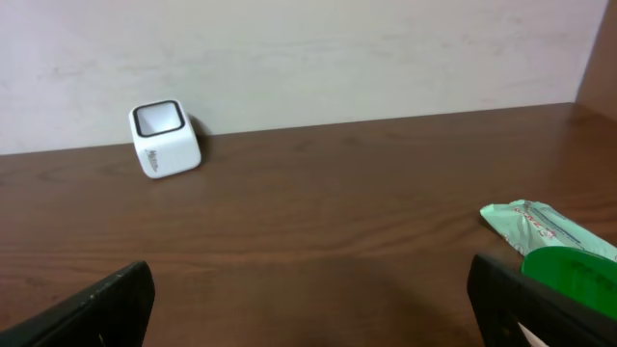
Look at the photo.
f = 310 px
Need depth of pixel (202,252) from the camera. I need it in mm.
Estimated at 341 millimetres.

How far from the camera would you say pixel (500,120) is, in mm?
About 570 millimetres.

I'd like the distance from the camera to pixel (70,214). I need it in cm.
About 42.2 centimetres from the camera.

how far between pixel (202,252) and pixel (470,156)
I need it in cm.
Best guess: 39.8 centimetres.

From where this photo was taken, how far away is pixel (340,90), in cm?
About 58.0 centimetres from the camera.

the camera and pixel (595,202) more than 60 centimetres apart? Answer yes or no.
no

